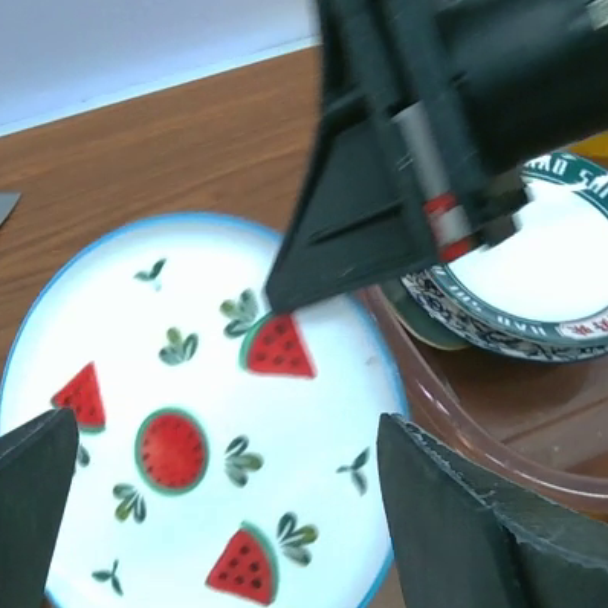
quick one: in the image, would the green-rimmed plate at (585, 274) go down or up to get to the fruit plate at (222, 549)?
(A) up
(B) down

B

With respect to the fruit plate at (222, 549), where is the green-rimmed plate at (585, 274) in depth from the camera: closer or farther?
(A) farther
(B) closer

A

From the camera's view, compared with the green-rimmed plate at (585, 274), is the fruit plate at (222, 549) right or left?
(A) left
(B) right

A

